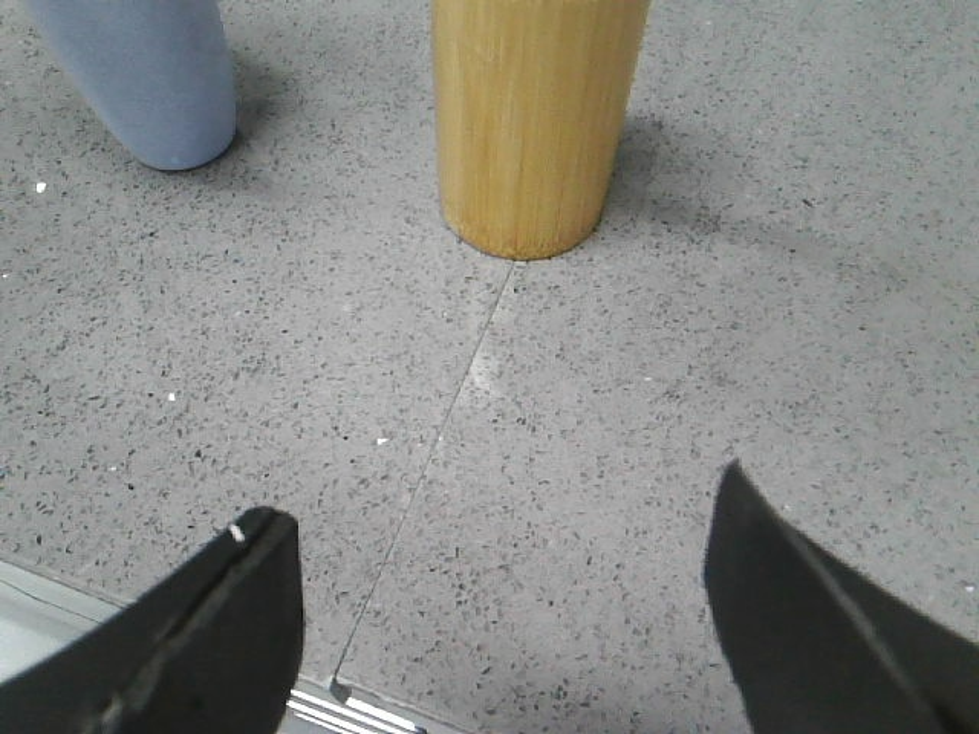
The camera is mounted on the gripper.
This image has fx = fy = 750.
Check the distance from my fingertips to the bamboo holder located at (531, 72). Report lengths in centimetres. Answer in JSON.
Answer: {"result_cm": 19.6}
